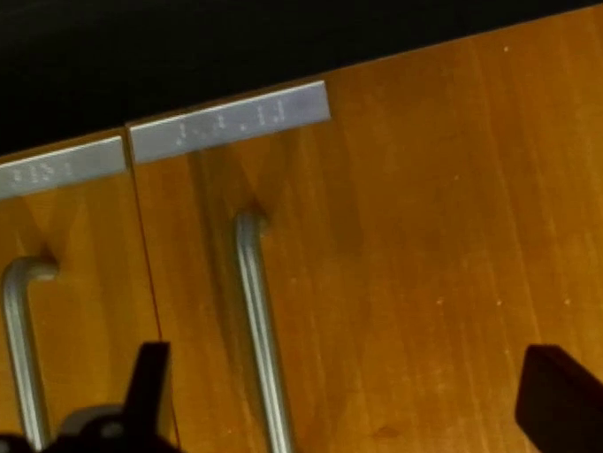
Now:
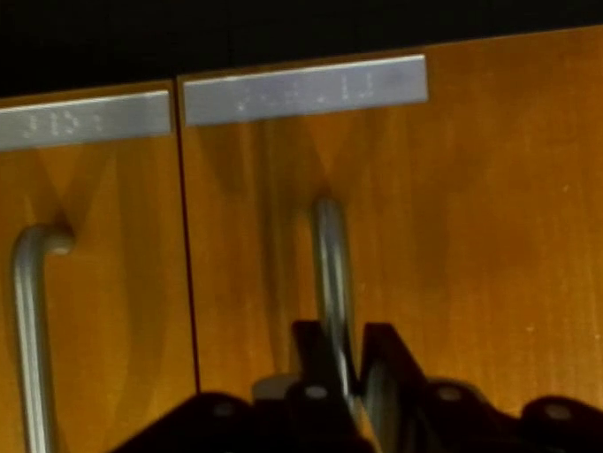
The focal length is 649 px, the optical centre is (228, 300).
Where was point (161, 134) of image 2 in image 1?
[119, 171]
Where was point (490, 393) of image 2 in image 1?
[411, 361]
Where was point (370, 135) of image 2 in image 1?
[286, 153]
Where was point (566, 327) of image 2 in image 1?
[470, 297]
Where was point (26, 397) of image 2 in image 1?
[20, 397]
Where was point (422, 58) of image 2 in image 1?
[322, 83]
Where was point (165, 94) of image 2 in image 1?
[119, 139]
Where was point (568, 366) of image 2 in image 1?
[476, 331]
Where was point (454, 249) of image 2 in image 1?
[367, 240]
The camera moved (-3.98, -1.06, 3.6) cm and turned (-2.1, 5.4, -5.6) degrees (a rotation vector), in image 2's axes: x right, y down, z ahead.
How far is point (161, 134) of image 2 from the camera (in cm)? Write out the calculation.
Same point in image 1: (119, 171)
Lens distortion: small
Corrected for the turn = (119, 171) rotated by (2.1, -5.4, 5.6) degrees = (69, 130)
Disparity in x = 69 - 161 = -92 px
Pixels from centre = 69 - 228 = -159 px
Depth = (focal length * move right - pixels from centre * move ahead) / disparity = (649 * (-3.98) - (-159) * 3.6) / (-92) = (-2583.02 - (-572.4)) / (-92) = -2010.62 / (-92) = 21.9 cm
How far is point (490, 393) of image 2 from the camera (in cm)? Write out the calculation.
Same point in image 1: (411, 361)
Lens distortion: small
Corrected for the turn = (411, 361) rotated by (2.1, -5.4, 5.6) degrees = (341, 350)
Disparity in x = 341 - 490 = -149 px
Pixels from centre = 341 - 228 = 113 px
Depth = (focal length * move right - pixels from centre * move ahead) / disparity = (649 * (-3.98) - 113 * 3.6) / (-149) = (-2583.02 - 406.8) / (-149) = -2989.82 / (-149) = 20.1 cm
